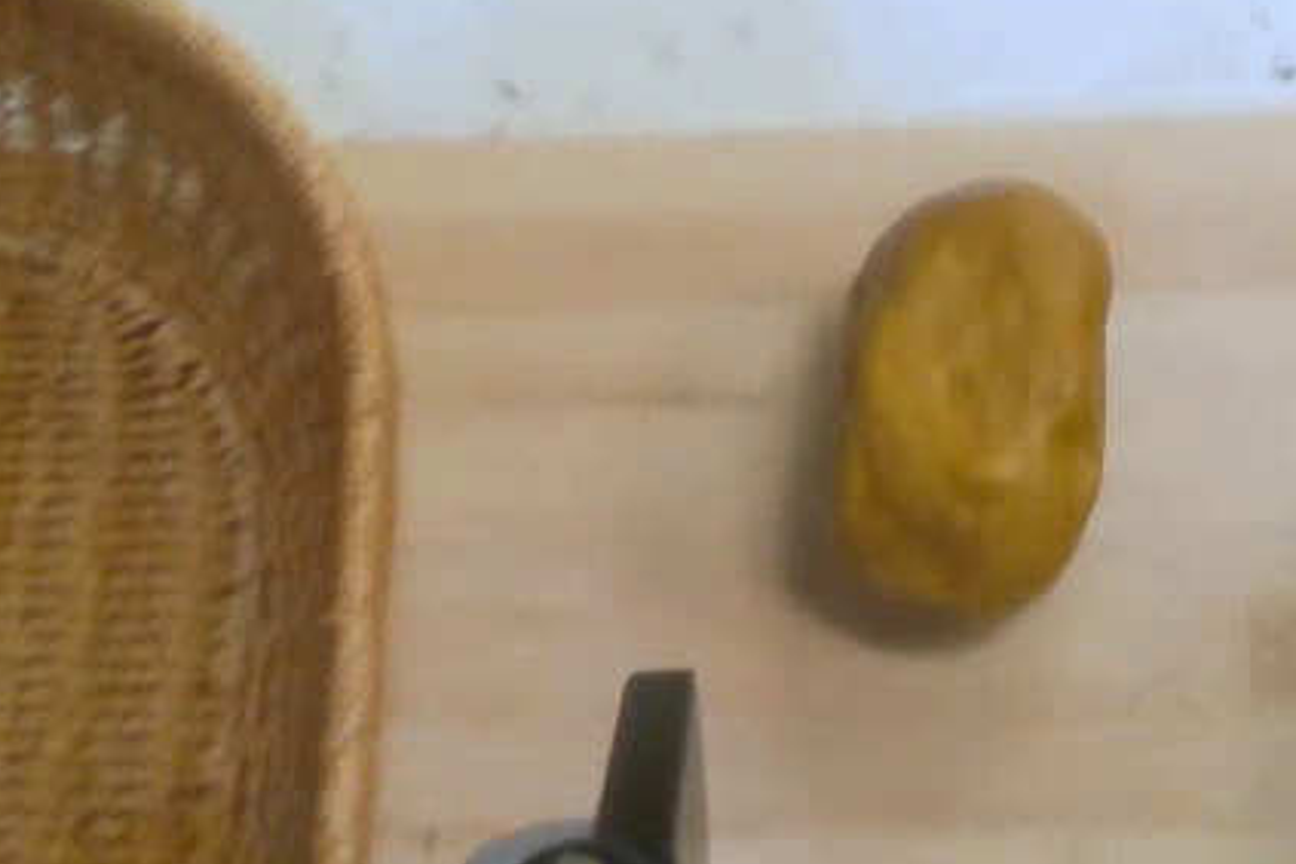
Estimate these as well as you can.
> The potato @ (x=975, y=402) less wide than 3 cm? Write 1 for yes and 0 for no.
0
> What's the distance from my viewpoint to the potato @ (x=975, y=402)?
38.1 cm.
